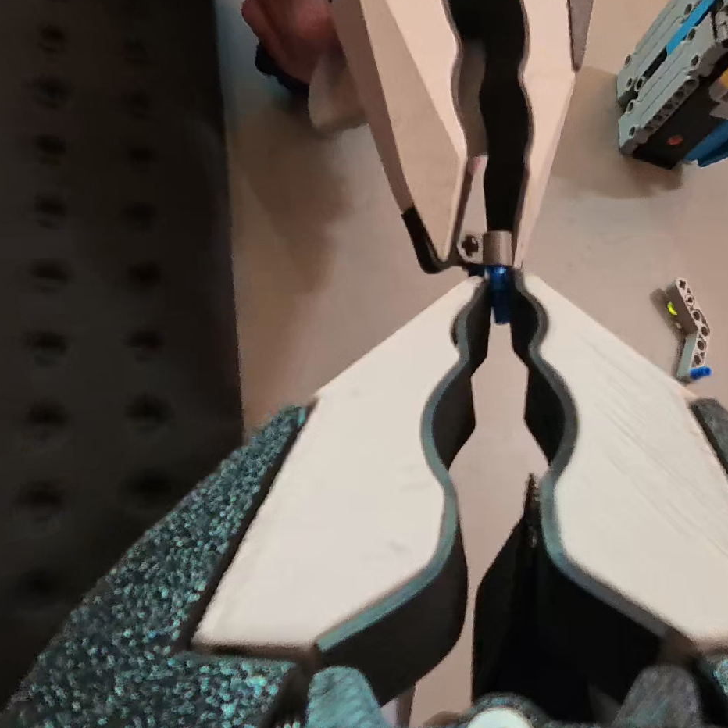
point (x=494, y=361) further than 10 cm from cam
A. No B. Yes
B. Yes
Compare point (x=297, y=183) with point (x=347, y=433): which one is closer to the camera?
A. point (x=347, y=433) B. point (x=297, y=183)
A. point (x=347, y=433)
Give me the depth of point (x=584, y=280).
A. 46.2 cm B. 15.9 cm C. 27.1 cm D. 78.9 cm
C. 27.1 cm
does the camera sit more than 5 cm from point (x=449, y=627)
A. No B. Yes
B. Yes
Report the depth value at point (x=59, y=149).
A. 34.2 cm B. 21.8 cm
B. 21.8 cm
